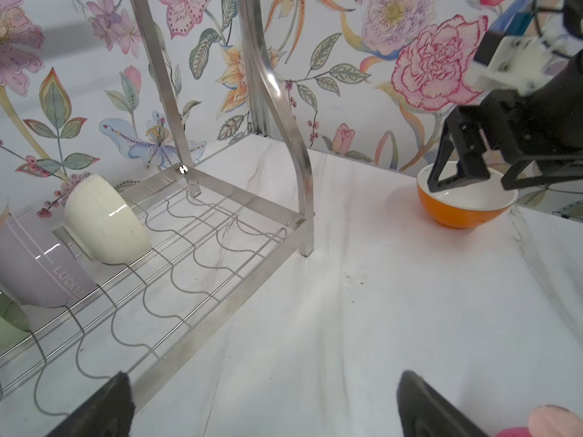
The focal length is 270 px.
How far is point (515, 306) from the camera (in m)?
0.302
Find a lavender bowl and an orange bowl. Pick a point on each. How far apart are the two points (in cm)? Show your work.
Lavender bowl: at (34, 267), depth ≈ 26.7 cm
Orange bowl: at (450, 212), depth ≈ 36.0 cm
Difference across the image ≈ 47.8 cm
Depth difference = 36.0 - 26.7 = 9.3 cm
Total distance = √(difference across the image² + depth difference²) = √(47.8² + 9.3²) = 48.7 cm
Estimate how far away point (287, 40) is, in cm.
61.3
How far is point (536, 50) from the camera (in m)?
0.234
